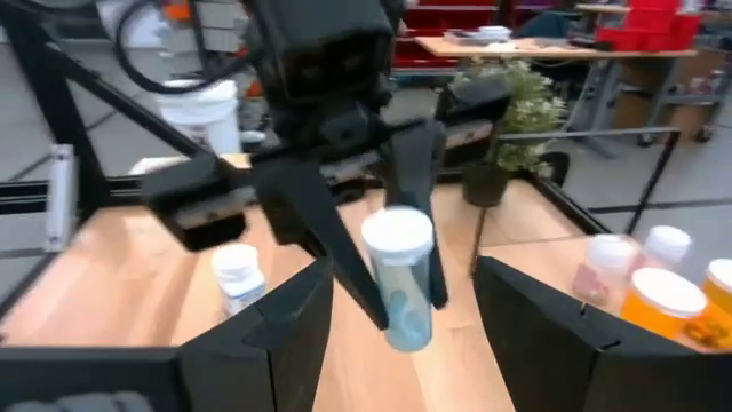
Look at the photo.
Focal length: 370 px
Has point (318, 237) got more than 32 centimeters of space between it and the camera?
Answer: no
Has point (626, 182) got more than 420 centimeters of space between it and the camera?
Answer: no
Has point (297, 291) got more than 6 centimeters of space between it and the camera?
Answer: yes
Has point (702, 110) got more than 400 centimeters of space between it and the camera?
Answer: no
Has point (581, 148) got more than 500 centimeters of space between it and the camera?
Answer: no
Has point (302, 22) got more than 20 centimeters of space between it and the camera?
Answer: no
